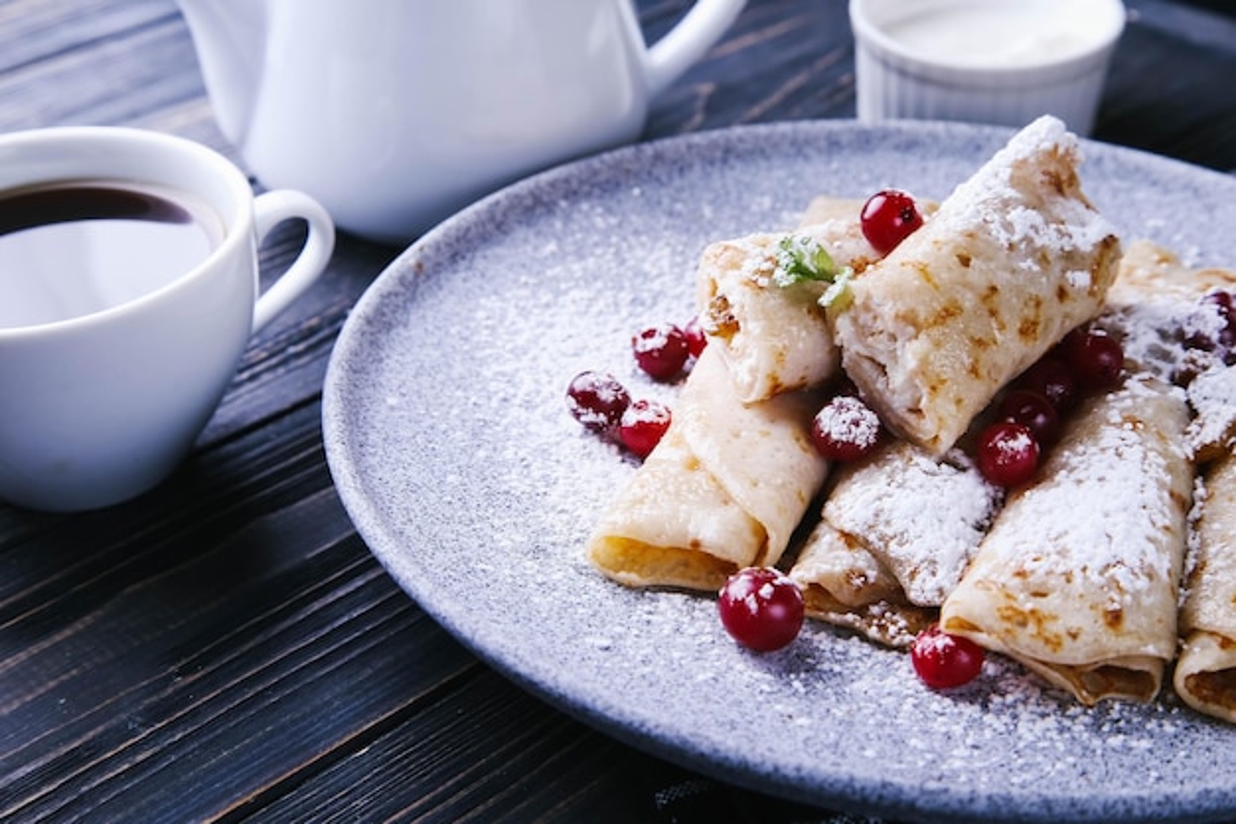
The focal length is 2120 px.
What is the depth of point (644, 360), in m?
0.49
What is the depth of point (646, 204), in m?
0.55
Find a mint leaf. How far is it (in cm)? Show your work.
Pixel: (812, 269)
Opposite edges: (778, 246), (849, 295)
Size in the image = sqrt((849 - 778)^2 + (295 - 246)^2) = 86 px
Real size: about 1.9 cm
Distance from the camera = focal length * real size / size in the image = 2120 * 1.9 / 86 = 46.8 cm
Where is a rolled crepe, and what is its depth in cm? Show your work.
Pixel: (980, 291)
Opposite edges: (877, 410), (1079, 153)
Size in the image = sqrt((1079 - 877)^2 + (410 - 153)^2) = 327 px
Real size: about 7.0 cm
Distance from the camera = focal length * real size / size in the image = 2120 * 7.0 / 327 = 45.4 cm
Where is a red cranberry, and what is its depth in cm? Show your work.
Pixel: (761, 609)
Opposite edges: (727, 581), (796, 637)
Size in the image = sqrt((796 - 727)^2 + (637 - 581)^2) = 89 px
Real size: about 1.7 cm
Distance from the camera = focal length * real size / size in the image = 2120 * 1.7 / 89 = 40.5 cm
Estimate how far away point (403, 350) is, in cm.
49.0
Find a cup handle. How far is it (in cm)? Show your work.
Pixel: (307, 257)
Opposite edges: (265, 325), (301, 192)
Size in the image = sqrt((301 - 265)^2 + (325 - 192)^2) = 138 px
Real size: about 3.2 cm
Distance from the camera = focal length * real size / size in the image = 2120 * 3.2 / 138 = 49.2 cm
